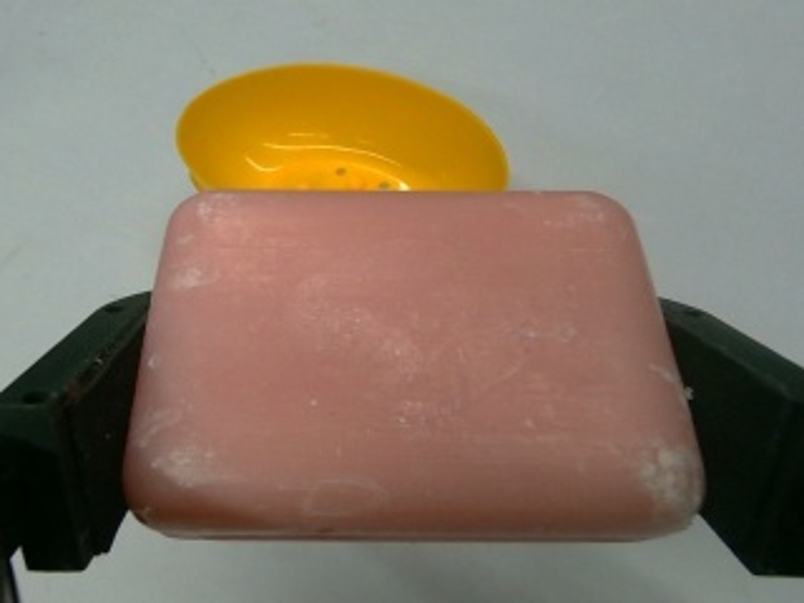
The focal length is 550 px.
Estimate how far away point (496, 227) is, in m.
0.08
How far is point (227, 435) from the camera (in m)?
0.06
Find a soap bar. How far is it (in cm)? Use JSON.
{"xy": [408, 365], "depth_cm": 6.8}
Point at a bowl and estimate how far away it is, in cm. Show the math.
Position in the image: (342, 124)
Edge pixels: (177, 126), (488, 126)
Span in pixels = 488 - 177 = 311 px
Physical span ≈ 11.6 cm
Distance = focal length · physical span / span in pixels = 550 · 11.6 / 311 = 20.5 cm
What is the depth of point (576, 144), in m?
0.24
